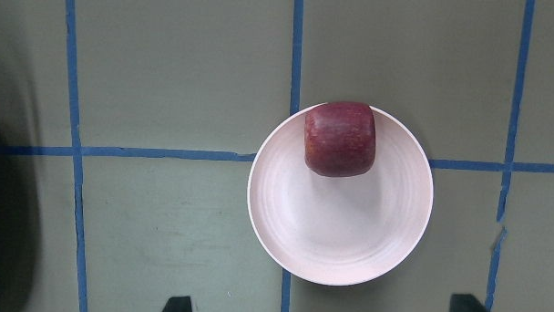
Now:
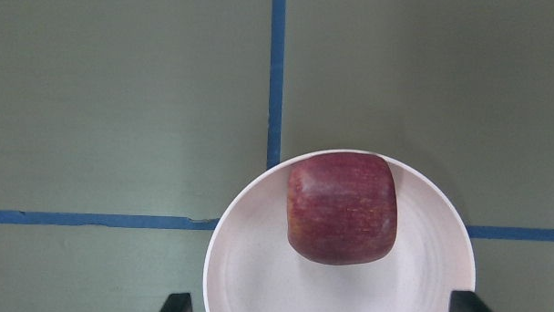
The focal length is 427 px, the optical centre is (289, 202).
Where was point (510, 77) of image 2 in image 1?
[460, 53]
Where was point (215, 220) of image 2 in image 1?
[254, 154]
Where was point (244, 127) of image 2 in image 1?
[275, 88]
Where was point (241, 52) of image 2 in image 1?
[273, 36]
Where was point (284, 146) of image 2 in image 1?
[302, 102]
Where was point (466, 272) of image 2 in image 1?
[428, 190]
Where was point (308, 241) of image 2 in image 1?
[318, 157]
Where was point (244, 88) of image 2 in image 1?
[275, 62]
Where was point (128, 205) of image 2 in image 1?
[194, 143]
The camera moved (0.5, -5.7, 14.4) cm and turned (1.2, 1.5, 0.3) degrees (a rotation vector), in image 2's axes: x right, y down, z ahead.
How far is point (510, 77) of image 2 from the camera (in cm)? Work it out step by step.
Match in image 1: (460, 53)
Lens distortion: small
With the camera's turn undone = (460, 53) rotated by (-1.2, -1.5, -0.3) degrees = (445, 64)
Disparity in x = 445 − 510 = -65 px
Pixels from centre = 445 − 289 = 156 px
Depth = (focal length × move right − pixels from centre × move ahead) ÷ disparity = (427 × 0.5 − 156 × 14.4) ÷ (-65) = (213.5 − 2246.4) ÷ (-65) = -2032.9 ÷ (-65) = 31.3 cm
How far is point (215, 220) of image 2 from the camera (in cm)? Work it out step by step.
Match in image 1: (254, 154)
Lens distortion: small
With the camera's turn undone = (254, 154) rotated by (-1.2, -1.5, -0.3) degrees = (243, 163)
Disparity in y = 163 − 220 = -57 px
Pixels from centre = 163 − 202 = -39 px
Depth = (focal length × move down − pixels from centre × move ahead) ÷ disparity = (427 × (-5.7) − (-39) × 14.4) ÷ (-57) = (-2433.9 − (-561.6)) ÷ (-57) = -1872.3 ÷ (-57) = 32.8 cm
